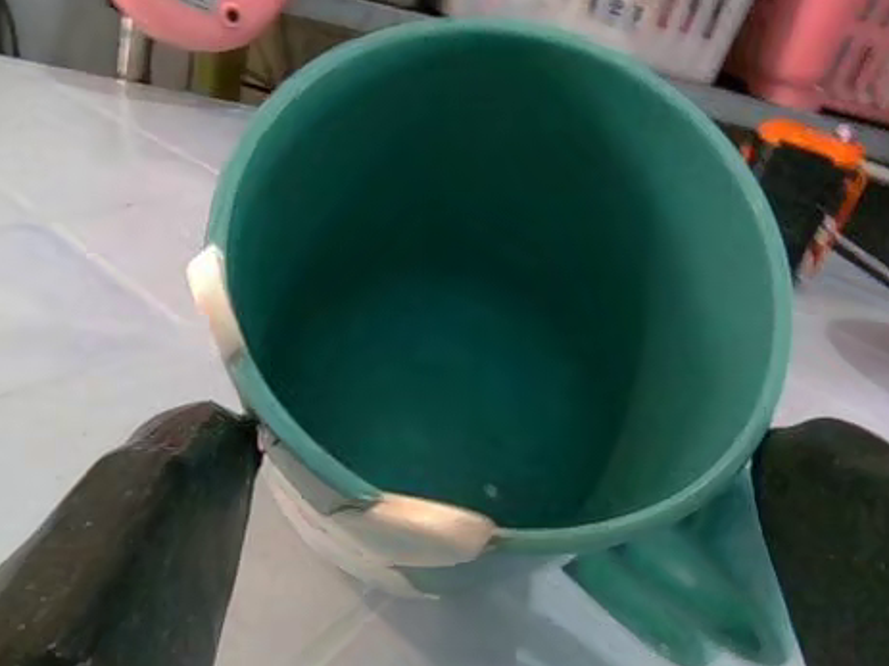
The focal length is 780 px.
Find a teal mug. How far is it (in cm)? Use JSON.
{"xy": [490, 283], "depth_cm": 15.4}
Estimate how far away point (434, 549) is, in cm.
8.6
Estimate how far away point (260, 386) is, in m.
0.085
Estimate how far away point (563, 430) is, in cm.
15.5
